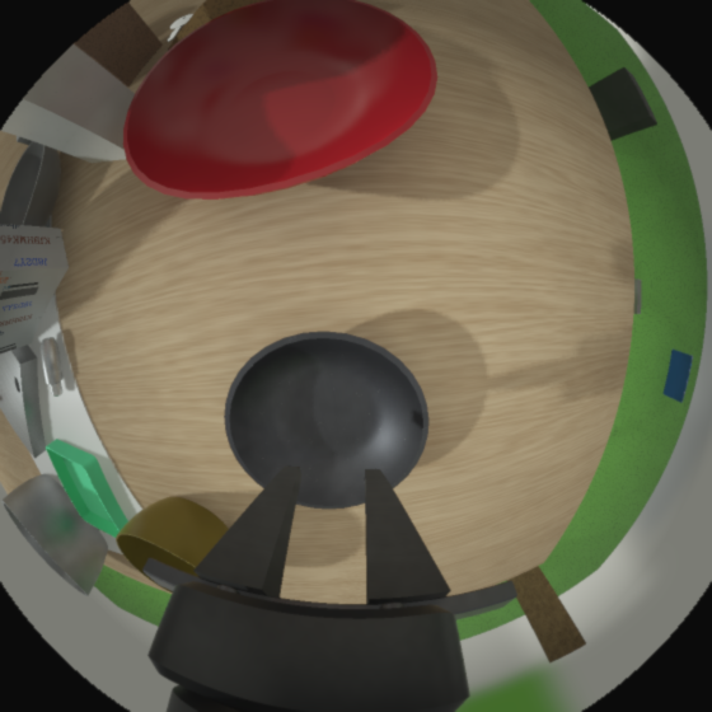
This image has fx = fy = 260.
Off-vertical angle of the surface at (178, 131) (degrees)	48 deg
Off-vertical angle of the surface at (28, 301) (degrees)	0 deg
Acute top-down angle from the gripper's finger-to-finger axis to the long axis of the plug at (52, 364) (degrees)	85 deg
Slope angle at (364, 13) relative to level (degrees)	67 deg
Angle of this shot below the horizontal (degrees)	75 deg
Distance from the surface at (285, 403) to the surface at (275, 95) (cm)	18.9 cm
